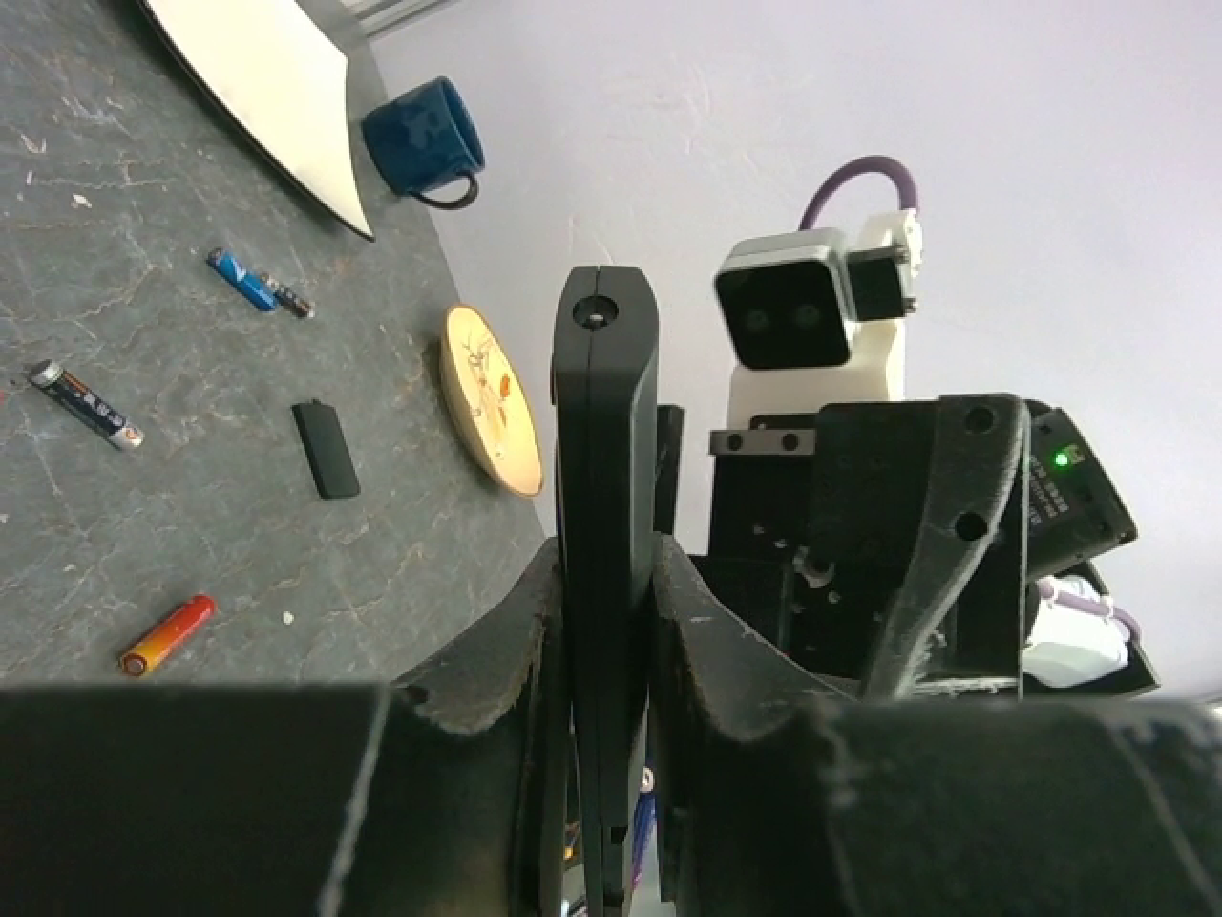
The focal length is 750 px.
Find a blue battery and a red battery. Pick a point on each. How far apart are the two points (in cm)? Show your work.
Blue battery: pixel (226, 266), depth ~ 39.2 cm
Red battery: pixel (155, 648), depth ~ 26.4 cm
Gap across the image ~ 17.5 cm
Depth gap = 39.2 - 26.4 = 12.8 cm
Distance = sqrt(gap across the image**2 + depth gap**2) = sqrt(17.5**2 + 12.8**2) = 21.7 cm
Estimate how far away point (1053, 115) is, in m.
0.752
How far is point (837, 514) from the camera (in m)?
0.230
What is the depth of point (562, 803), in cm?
10.3
